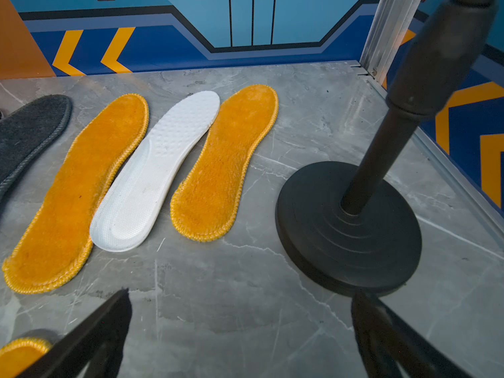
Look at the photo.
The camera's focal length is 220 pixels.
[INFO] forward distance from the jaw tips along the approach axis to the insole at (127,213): 4 inches
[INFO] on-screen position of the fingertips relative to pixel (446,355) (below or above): above
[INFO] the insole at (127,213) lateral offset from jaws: left: 4 inches
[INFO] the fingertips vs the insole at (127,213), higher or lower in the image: lower
